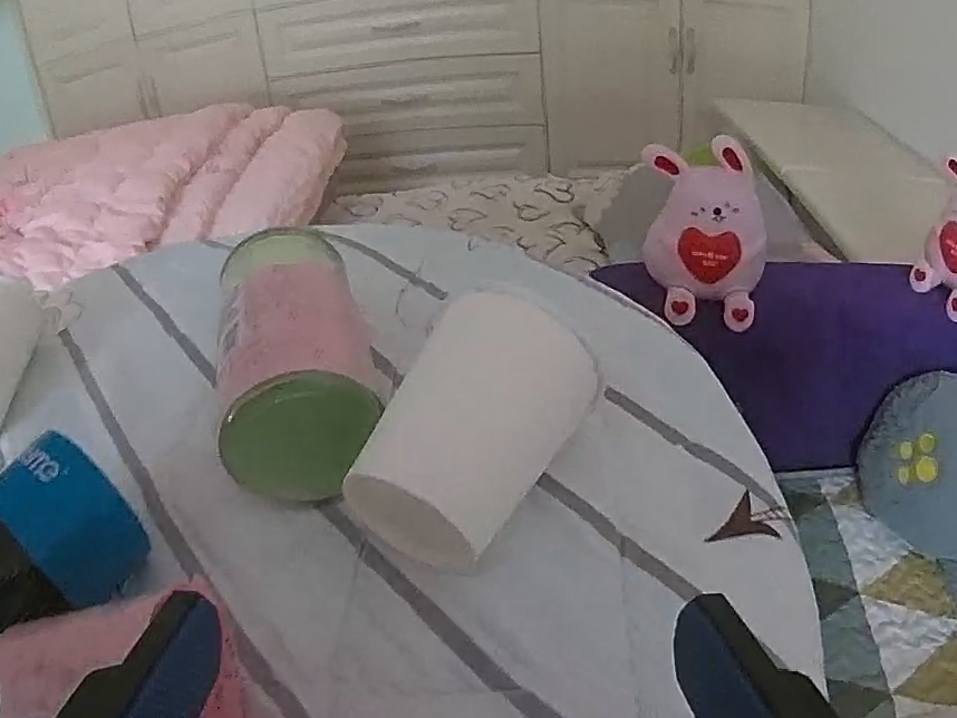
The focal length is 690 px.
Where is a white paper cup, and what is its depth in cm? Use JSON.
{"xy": [498, 390], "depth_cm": 22.9}
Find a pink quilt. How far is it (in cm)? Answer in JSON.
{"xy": [51, 214], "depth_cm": 105.1}
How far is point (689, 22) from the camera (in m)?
1.576
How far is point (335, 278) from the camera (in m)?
0.305
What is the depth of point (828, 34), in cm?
141.6
